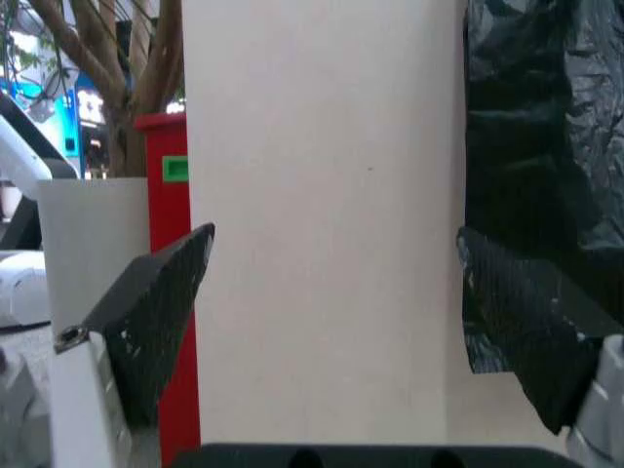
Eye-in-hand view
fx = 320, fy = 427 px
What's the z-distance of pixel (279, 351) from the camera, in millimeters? 484
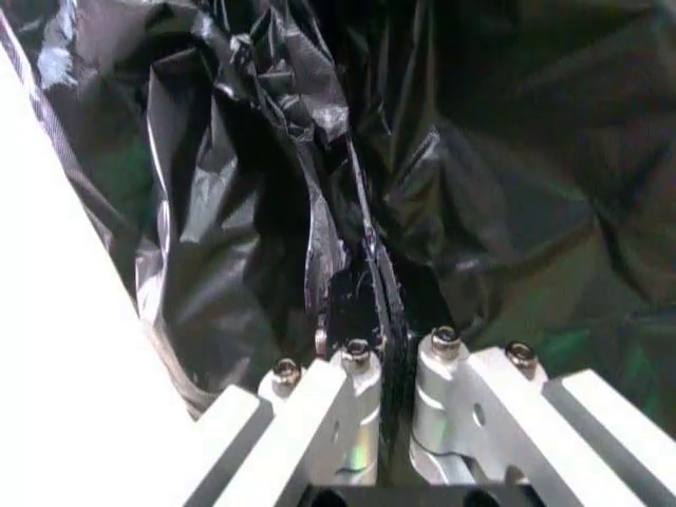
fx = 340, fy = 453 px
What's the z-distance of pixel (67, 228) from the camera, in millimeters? 270
